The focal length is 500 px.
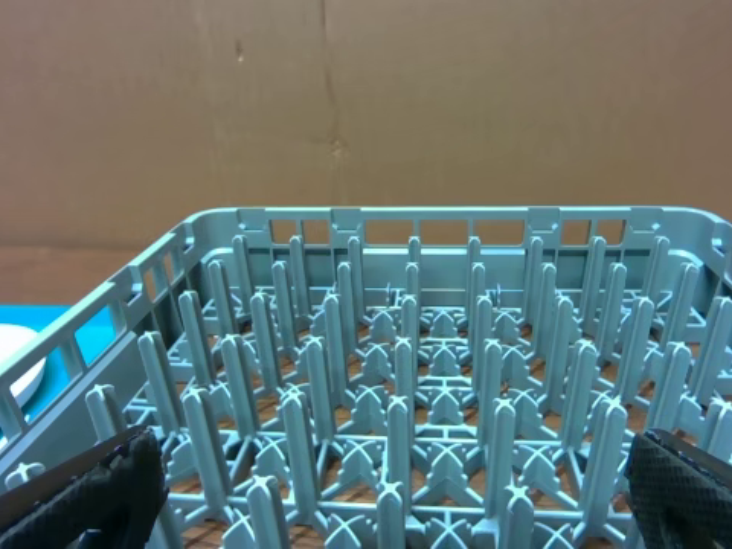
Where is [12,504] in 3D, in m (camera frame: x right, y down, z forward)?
(-0.045, 0.029, 0.066)

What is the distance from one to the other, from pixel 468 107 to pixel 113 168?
1.499ft

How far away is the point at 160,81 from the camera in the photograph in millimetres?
593

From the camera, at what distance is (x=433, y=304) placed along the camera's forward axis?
18.62 inches

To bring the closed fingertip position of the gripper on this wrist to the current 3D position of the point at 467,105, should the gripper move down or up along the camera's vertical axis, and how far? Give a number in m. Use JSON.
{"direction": "up", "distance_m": 0.221}

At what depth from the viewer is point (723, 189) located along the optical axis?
20.74 inches

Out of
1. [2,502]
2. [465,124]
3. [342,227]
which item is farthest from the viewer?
[465,124]

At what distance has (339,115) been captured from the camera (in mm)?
571

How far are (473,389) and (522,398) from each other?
0.128ft

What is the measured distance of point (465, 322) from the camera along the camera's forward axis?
44.4 cm

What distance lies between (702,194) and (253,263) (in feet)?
1.645

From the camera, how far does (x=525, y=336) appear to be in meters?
0.448

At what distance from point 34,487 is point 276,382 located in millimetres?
318

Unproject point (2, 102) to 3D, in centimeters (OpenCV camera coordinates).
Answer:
(-45.7, -21.6, 64.5)

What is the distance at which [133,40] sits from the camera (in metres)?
0.578

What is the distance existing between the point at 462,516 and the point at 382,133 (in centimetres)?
42.8

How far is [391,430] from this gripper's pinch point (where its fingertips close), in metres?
0.160

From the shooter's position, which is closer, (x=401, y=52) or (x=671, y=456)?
(x=671, y=456)

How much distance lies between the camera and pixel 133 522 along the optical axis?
3.46 inches

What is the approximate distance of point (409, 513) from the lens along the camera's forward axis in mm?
259

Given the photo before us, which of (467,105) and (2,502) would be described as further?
(467,105)

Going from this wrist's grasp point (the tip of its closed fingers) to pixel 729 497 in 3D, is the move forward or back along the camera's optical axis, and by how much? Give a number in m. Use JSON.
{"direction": "back", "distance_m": 0.030}

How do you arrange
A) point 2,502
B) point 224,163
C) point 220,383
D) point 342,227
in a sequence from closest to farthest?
point 2,502
point 220,383
point 342,227
point 224,163

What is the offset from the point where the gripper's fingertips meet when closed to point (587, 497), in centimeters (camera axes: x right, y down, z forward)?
(10.9, 8.1, 15.3)

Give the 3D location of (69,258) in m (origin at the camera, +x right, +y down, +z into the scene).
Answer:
(-0.397, -0.022, 0.686)

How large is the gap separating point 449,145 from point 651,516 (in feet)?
1.700

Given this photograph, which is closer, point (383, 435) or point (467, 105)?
point (383, 435)
